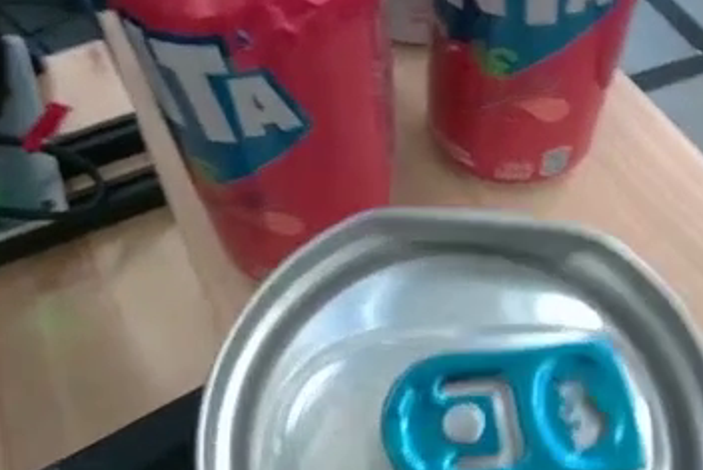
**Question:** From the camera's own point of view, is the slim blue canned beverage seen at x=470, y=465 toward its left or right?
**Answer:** right

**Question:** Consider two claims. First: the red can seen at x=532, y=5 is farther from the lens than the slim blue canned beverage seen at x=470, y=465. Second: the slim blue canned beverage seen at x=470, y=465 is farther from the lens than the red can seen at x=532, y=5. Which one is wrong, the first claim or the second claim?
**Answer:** the second claim

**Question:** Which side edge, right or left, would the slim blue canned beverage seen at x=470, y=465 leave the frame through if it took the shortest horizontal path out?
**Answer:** right

